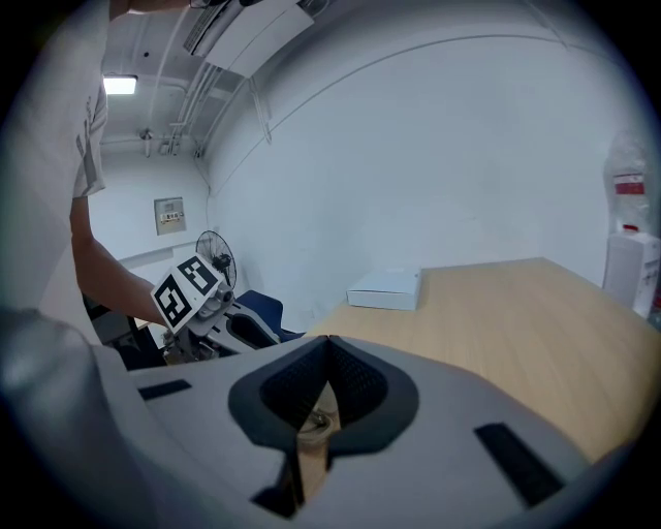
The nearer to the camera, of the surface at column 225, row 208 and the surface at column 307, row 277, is the surface at column 307, row 277.
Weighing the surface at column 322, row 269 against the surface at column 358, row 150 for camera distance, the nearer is the surface at column 358, row 150.
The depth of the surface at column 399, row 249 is 87 centimeters.
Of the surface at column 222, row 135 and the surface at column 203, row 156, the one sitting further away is the surface at column 203, row 156.
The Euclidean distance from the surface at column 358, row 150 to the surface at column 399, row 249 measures 66 centimeters.
